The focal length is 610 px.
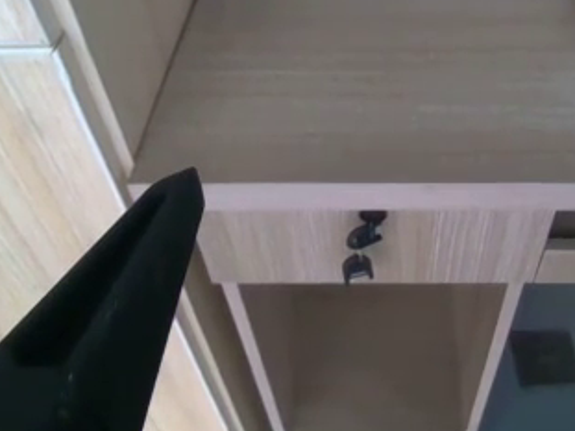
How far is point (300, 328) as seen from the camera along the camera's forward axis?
1.00 meters

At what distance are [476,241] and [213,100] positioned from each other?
24.5cm

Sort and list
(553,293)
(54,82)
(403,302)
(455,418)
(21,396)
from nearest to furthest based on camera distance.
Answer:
(21,396), (54,82), (455,418), (403,302), (553,293)

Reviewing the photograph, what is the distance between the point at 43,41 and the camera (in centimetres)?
37.5

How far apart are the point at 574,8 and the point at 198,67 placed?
36.0 centimetres

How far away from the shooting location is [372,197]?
44.1cm

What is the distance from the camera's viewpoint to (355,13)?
57.4 cm

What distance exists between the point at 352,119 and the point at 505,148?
122 millimetres

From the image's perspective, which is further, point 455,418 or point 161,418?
point 455,418

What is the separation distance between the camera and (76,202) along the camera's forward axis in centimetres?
47.7

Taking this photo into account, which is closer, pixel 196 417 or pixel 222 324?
pixel 222 324

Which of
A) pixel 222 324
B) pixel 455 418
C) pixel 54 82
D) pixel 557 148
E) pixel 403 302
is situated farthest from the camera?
pixel 403 302

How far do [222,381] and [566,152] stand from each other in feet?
1.51

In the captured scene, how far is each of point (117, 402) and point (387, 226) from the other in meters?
0.40

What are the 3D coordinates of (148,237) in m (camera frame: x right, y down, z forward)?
(-0.023, 0.004, 0.109)

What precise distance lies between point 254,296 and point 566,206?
355mm

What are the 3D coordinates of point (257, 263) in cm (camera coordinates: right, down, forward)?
(-2.4, 4.3, 53.6)

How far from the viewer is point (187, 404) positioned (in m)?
0.73

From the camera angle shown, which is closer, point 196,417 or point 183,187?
point 183,187

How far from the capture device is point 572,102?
0.47 meters

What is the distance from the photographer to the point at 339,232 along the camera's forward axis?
489 mm

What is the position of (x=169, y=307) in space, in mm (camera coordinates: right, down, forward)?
(-21, 17, 117)

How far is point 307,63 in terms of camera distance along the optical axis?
0.53 m
